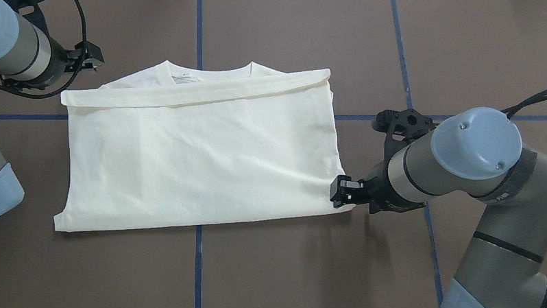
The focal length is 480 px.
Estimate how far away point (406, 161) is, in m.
0.591
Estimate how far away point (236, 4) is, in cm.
98.8
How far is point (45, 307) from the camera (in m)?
0.772
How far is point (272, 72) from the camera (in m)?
0.924
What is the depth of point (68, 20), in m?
0.977
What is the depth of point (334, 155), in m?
0.859
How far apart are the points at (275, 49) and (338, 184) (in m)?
0.361
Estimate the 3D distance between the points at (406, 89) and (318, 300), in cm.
44.5
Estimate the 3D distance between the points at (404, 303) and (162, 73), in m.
0.594
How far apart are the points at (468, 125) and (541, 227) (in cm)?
14.5
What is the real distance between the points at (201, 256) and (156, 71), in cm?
36.8
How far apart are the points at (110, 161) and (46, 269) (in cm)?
21.0
